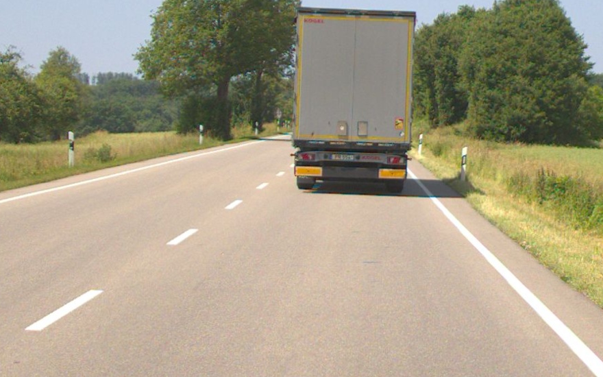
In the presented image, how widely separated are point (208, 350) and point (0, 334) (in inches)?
70.5

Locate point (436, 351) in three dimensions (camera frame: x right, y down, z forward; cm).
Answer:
(91, 109, 1580)

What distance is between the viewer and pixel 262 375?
46.6 feet

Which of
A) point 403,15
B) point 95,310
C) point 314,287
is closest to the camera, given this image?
point 95,310

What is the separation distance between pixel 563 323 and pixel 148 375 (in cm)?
497

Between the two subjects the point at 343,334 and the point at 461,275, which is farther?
the point at 461,275

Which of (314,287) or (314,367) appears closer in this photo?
(314,367)

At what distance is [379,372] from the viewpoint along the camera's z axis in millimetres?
14469

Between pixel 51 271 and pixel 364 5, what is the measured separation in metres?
27.2

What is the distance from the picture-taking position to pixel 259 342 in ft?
53.3

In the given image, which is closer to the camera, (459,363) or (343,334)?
(459,363)

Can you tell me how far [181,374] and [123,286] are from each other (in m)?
7.32

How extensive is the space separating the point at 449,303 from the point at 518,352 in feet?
14.1

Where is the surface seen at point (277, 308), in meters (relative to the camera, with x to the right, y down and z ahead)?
(-0.19, 0.97, 19.14)

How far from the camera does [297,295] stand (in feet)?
68.4

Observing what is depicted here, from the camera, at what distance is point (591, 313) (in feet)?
63.1

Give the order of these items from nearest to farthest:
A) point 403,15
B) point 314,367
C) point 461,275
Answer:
point 314,367 → point 461,275 → point 403,15

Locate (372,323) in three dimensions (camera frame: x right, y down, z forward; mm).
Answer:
(541, 1022, 17914)

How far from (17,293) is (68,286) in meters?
1.09

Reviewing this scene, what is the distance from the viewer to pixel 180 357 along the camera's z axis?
15.0 m

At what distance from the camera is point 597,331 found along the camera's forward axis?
690 inches

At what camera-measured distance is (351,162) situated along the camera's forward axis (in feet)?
166

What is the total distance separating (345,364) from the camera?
14.9 metres
